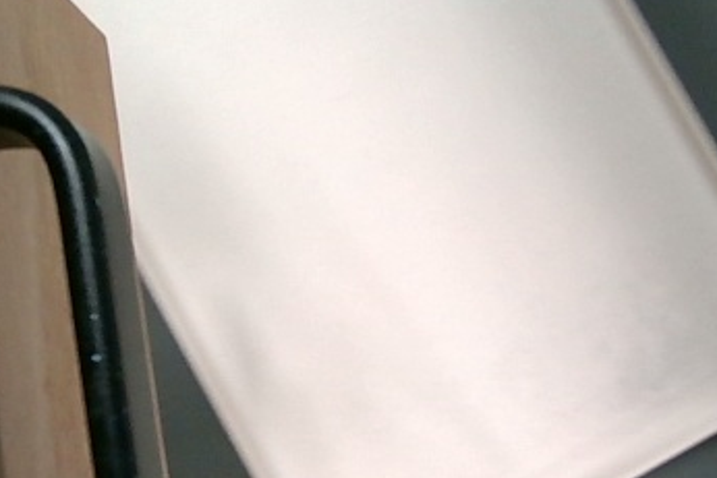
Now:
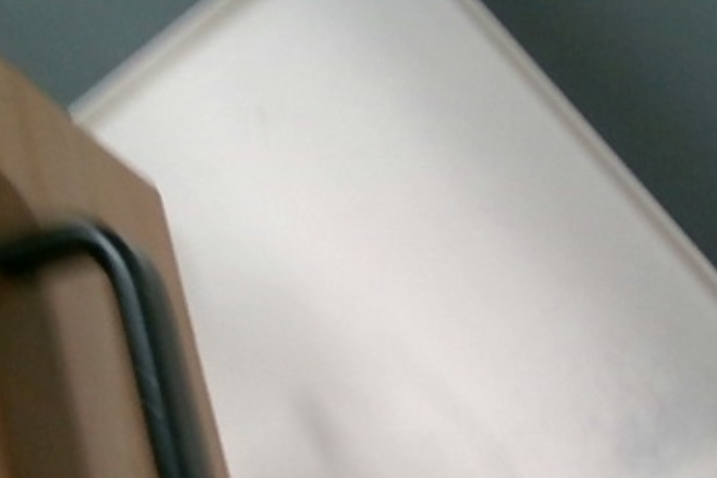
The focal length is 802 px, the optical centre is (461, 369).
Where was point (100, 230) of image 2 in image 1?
moved
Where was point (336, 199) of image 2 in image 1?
[362, 61]
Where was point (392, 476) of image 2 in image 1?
[385, 373]
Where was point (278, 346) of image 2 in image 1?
[277, 213]
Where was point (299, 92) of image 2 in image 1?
out of view
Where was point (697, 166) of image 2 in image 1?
out of view
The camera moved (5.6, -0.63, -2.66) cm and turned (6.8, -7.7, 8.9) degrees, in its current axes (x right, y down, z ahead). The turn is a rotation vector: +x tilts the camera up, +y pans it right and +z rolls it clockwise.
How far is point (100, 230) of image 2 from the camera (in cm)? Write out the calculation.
In image 1: it moved, so can't triangulate
Estimated depth ≈ 20.5 cm
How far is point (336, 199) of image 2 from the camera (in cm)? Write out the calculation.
In image 1: (362, 61)
Lens distortion: small
Without the rotation = (362, 61) rotated by (-6.8, 7.7, -8.9) degrees = (435, 178)
Parallax in x = 435 − 336 = 99 px
Pixels from centre = 435 − 461 = -26 px
Depth = (focal length × move right − pixels from centre × move ahead) / parallax = (802 × 5.6 − (-26) × (-2.66)) / 99 = (4491.2 − 69.16) / 99 = 4422.04 / 99 = 44.7 cm
